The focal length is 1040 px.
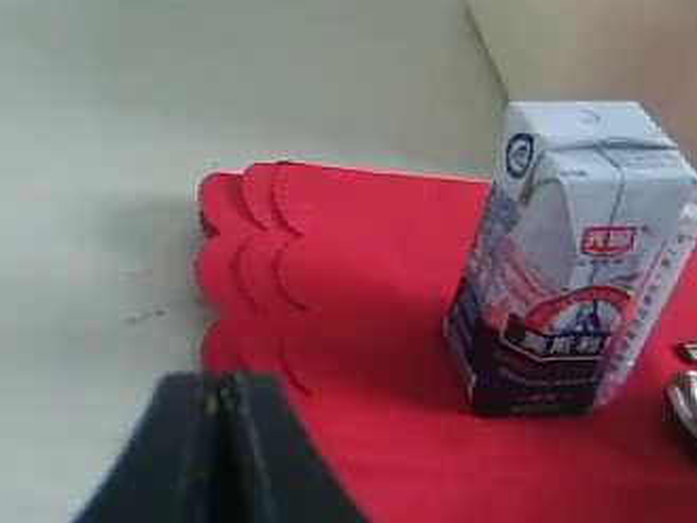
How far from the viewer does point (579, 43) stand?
1.556 ft

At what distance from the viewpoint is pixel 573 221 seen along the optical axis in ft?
1.010

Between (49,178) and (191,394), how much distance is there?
352mm

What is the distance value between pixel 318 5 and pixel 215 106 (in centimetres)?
13.8

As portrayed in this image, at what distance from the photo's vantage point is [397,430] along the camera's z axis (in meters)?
0.352

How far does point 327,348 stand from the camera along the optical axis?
37.4 centimetres

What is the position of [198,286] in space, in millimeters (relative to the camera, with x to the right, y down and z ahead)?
(-58, 10, 402)

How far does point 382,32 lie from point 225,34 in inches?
3.61

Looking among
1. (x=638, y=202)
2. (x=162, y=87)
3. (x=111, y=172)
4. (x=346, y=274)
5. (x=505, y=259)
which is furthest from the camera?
(x=162, y=87)

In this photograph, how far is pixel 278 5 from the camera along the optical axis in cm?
60.3

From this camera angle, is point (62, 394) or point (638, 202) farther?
point (62, 394)

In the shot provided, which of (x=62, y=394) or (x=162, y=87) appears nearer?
(x=62, y=394)

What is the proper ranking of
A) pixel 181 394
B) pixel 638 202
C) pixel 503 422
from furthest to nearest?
1. pixel 503 422
2. pixel 638 202
3. pixel 181 394

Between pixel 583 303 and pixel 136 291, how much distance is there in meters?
0.164

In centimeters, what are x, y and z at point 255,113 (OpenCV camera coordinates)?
(-4.5, -7.3, 50.7)

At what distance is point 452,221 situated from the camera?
1.449 feet

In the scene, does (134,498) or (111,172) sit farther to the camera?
(111,172)

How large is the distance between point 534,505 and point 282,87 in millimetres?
264

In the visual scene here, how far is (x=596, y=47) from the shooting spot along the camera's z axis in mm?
465

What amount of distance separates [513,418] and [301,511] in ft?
0.935

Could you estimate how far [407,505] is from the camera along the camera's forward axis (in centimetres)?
33.1

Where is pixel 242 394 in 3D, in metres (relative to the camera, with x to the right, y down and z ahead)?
(-0.011, 0.014, 0.110)

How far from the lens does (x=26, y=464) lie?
32.6 centimetres
